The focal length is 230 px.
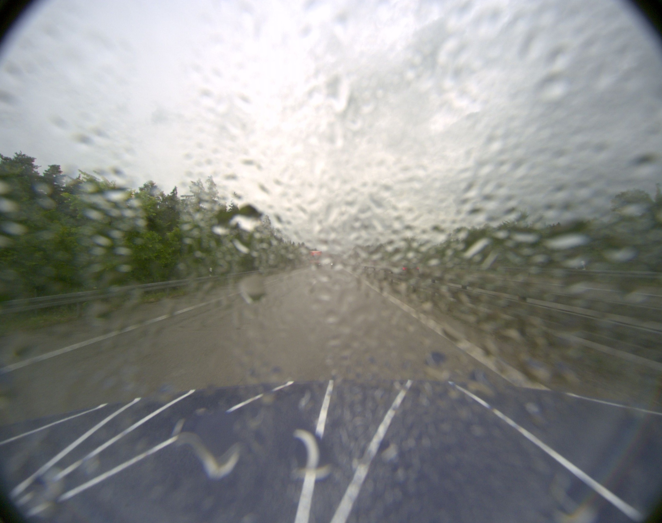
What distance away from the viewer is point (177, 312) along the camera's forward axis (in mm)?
8205

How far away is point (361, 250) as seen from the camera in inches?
149

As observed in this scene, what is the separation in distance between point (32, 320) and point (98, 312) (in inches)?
84.8

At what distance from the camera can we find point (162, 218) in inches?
607

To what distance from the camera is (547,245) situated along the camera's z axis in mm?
20943

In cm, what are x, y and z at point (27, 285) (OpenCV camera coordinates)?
(-1107, 77, 844)

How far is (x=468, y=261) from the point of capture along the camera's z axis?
110 feet

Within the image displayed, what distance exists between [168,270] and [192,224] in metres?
6.01

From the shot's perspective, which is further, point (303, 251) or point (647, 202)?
point (303, 251)

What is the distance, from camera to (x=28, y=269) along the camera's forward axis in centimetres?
781

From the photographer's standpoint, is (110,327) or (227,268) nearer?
(110,327)

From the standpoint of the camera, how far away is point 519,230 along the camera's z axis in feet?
77.1

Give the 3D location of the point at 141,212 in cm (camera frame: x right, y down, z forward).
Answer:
(-1120, -306, 1365)

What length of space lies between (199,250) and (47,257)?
33.2 feet

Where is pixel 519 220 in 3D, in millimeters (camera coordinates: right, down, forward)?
(18917, -4385, 23509)

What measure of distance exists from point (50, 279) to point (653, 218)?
103 ft

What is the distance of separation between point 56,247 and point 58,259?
117cm

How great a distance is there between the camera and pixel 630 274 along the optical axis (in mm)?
12497

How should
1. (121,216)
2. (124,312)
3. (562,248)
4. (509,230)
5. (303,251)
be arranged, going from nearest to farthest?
(124,312) → (121,216) → (562,248) → (509,230) → (303,251)

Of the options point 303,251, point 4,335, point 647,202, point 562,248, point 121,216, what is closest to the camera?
point 4,335

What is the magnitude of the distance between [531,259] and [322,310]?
25018 mm

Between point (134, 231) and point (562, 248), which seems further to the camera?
point (562, 248)

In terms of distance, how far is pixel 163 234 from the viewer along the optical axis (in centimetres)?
1523
